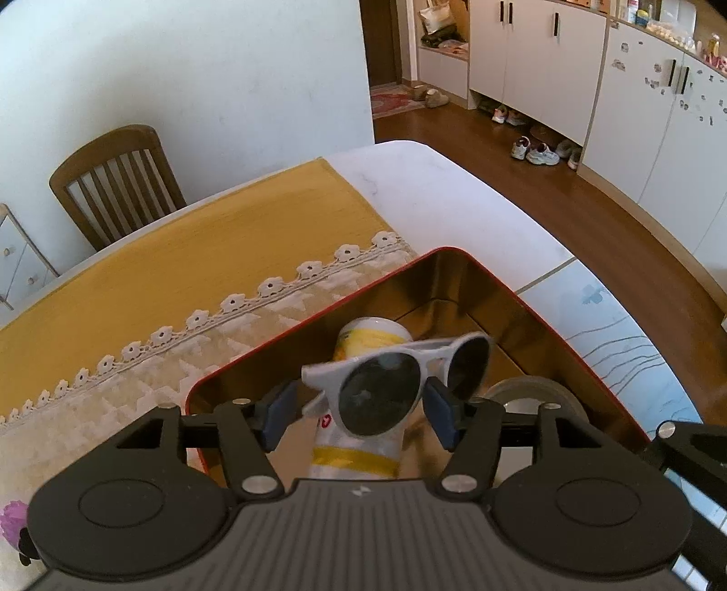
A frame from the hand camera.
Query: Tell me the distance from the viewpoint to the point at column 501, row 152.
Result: 67.4 inches.
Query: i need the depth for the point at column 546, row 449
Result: 2.6 inches.
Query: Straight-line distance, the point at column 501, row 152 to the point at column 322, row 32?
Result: 52.0 inches.
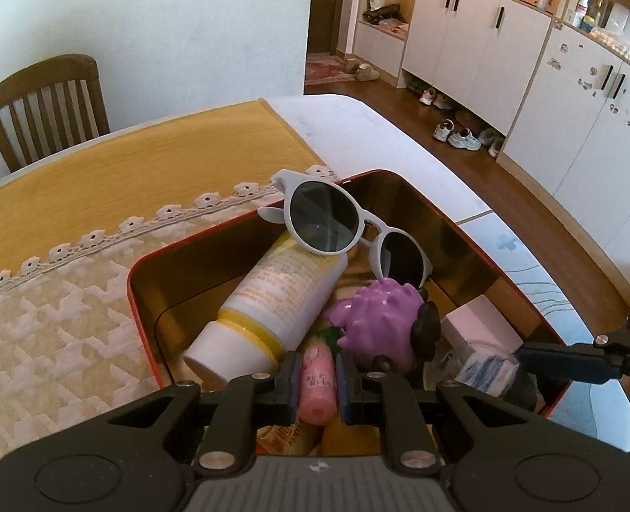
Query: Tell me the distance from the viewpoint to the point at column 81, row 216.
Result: 10.1 inches.
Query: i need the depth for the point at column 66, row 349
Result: 7.1 inches.
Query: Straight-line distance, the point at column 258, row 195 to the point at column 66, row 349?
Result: 7.7 inches.
